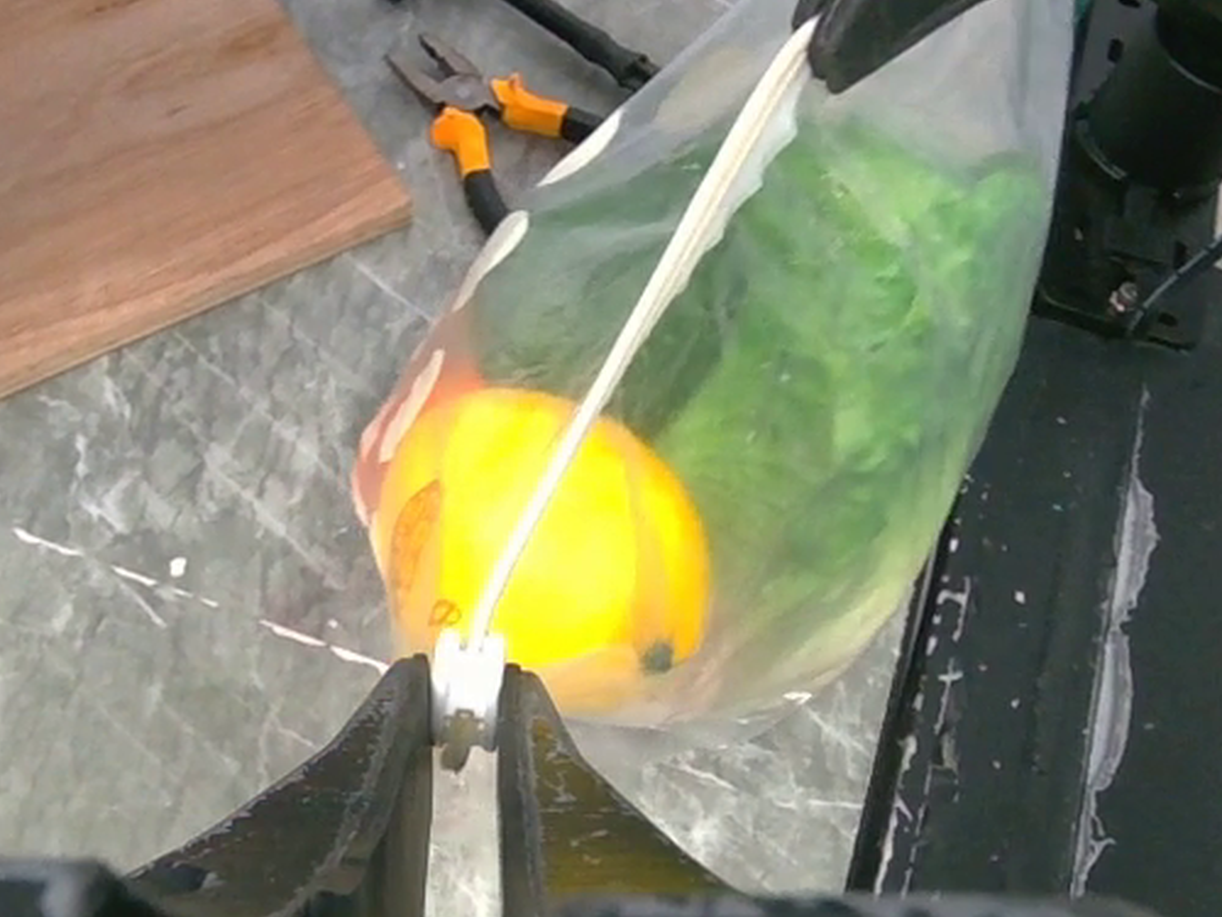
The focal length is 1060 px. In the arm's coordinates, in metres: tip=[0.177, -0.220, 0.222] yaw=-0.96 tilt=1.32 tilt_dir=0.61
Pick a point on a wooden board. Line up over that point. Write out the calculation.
Wooden board: pixel (147, 155)
Where the gripper would land: (482, 895)
Offset right in the picture ≈ -0.147 m
Offset up in the picture ≈ 0.289 m
Picture right, in the arm's axes = (cos(yaw), sin(yaw)) = (cos(-0.96), sin(-0.96)) = (0.574, -0.819)
Picture up, in the arm's axes = (-sin(yaw), cos(yaw)) = (0.819, 0.574)
Move = offset right × picture right + offset up × picture up = -0.147 × (0.574, -0.819) + 0.289 × (0.819, 0.574) = (0.152, 0.286) m
New position = tip + move = (0.177, -0.220) + (0.152, 0.286) = (0.329, 0.066) m
Distance to move = √(0.152² + 0.286²) = 0.324 m
Lined up before the move (within 0.02 m)? 0.324 ≥ 0.02, so no
